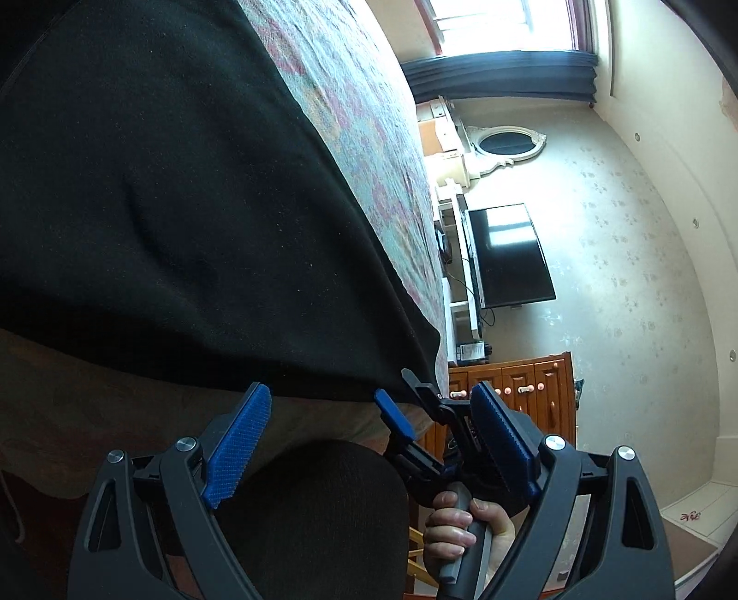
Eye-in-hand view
Query: Depth estimate for the point at (x=255, y=321), please. Answer in cm. Round it. Return JSON.
Result: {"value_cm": 12}
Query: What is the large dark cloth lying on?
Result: A patterned bedspread
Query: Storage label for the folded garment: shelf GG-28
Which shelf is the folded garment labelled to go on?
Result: The folded garment should go on shelf GG-28.
Query: Do you think the wooden dresser at (x=512, y=393) or the TV at (x=507, y=254) is closer to the camera? Return JSON.
Result: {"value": "wooden dresser"}
Query: Which is closer to where the photo was taken from, the floral bedspread at (x=360, y=120) or the point at (x=330, y=313)? Return JSON.
Result: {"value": "point at (x=330, y=313)"}
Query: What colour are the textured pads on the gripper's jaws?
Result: Blue
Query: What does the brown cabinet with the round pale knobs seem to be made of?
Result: It seems to be made of wood.
Query: which one is more distant the point at (x=344, y=93) or the point at (x=443, y=166)
Return JSON.
Result: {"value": "point at (x=443, y=166)"}
